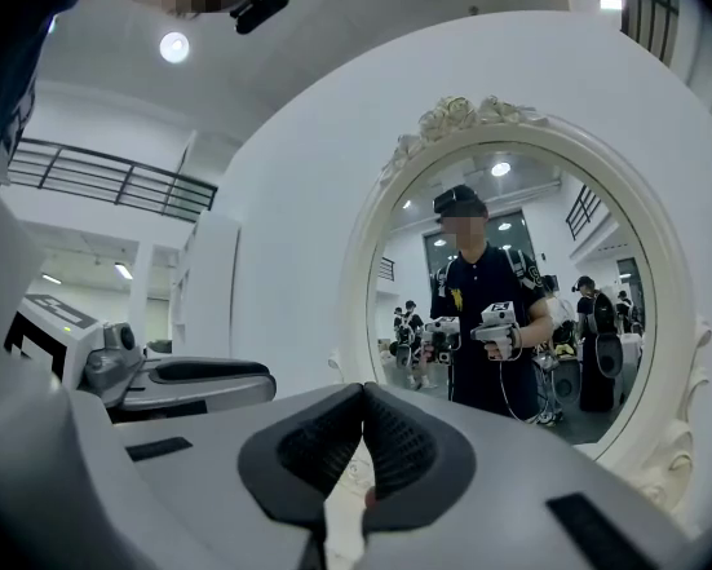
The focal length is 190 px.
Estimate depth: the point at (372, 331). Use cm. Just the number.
37
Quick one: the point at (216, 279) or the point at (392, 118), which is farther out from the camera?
point at (216, 279)
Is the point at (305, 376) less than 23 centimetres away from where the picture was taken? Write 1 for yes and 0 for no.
0
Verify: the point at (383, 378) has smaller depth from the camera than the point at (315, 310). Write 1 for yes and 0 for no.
1
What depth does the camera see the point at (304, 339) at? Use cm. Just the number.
52
